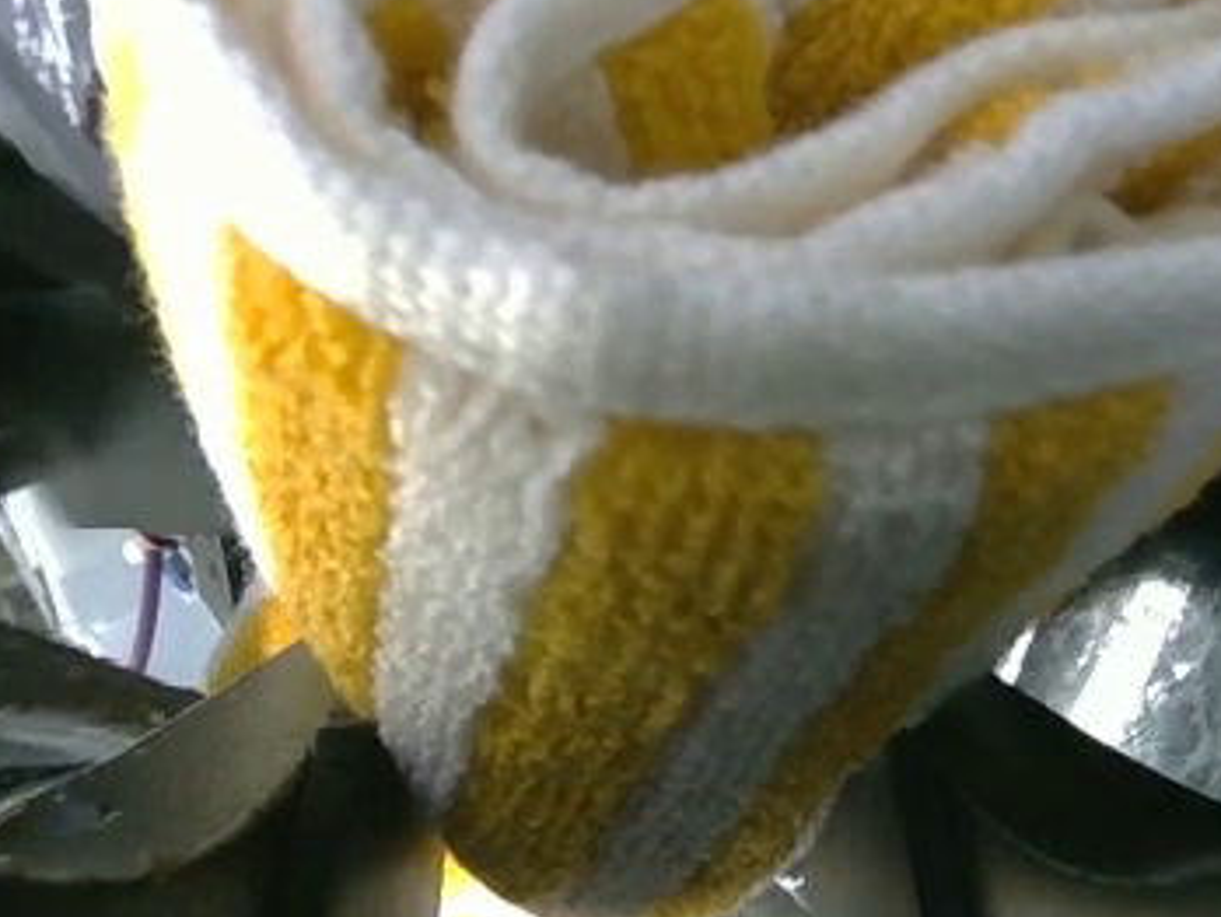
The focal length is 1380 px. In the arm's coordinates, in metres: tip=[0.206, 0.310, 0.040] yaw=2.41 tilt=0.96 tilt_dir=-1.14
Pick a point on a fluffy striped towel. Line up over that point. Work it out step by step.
Fluffy striped towel: pixel (802, 47)
Going straight down, the gripper lands at: (827, 459)
Error right in the image ~ 0.046 m
Error up in the image ~ 0.073 m
Image right, in the arm's axes = (cos(yaw), sin(yaw)) = (cos(2.41), sin(2.41)) = (-0.744, 0.668)
Image up, in the arm's axes = (-sin(yaw), cos(yaw)) = (-0.668, -0.744)
Move = error right * image right + error up * image up = 0.046 * (-0.744, 0.668) + 0.073 * (-0.668, -0.744) = (-0.083, -0.024) m
New position = tip + move = (0.206, 0.310) + (-0.083, -0.024) = (0.123, 0.286) m
Length of the move = sqrt((-0.083)**2 + (-0.024)**2) = 0.086 m
Lined up to begin with (within 0.02 m)? 0.086 >= 0.02, so no
